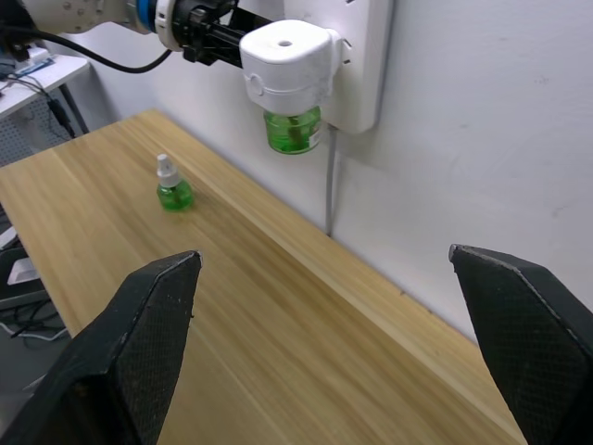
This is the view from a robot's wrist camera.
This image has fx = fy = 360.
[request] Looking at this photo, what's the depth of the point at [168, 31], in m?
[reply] Roughly 0.304 meters.
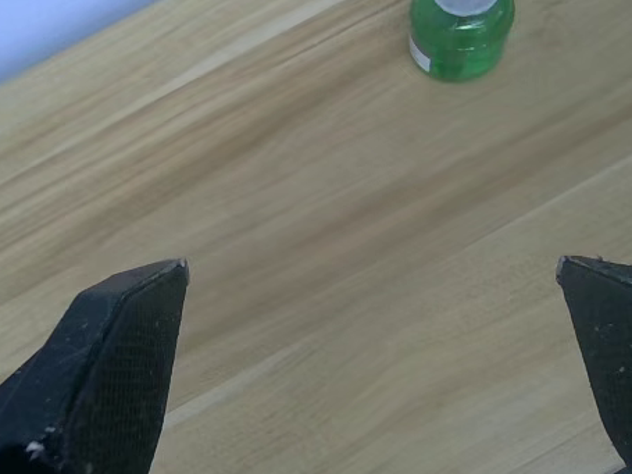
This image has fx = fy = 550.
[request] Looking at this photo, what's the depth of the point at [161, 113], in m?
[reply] Roughly 0.272 meters.
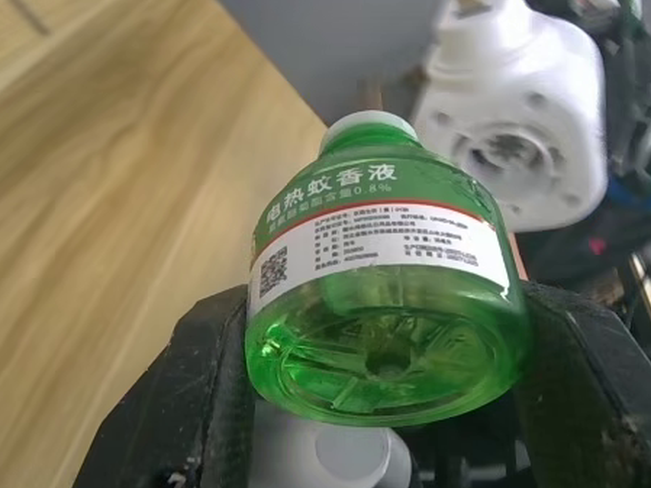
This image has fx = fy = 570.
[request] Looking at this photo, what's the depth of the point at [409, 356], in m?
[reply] Roughly 0.084 meters.
